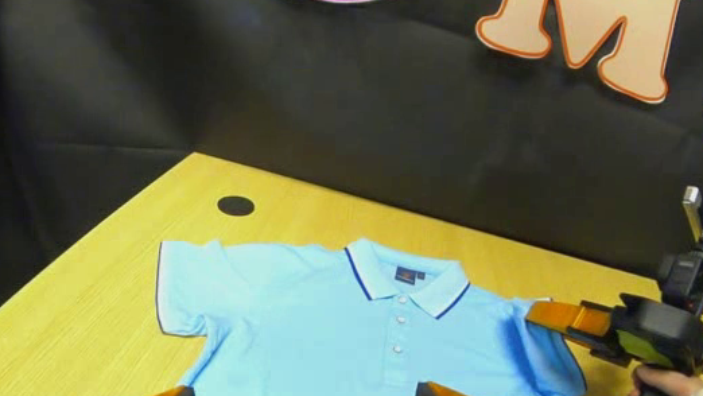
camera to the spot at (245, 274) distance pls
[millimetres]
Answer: 460
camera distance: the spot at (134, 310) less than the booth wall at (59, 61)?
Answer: yes
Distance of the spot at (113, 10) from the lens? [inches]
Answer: 21.5
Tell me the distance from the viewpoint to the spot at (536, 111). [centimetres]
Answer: 57.2
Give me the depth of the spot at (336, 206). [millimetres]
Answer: 639
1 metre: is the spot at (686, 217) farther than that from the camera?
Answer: no
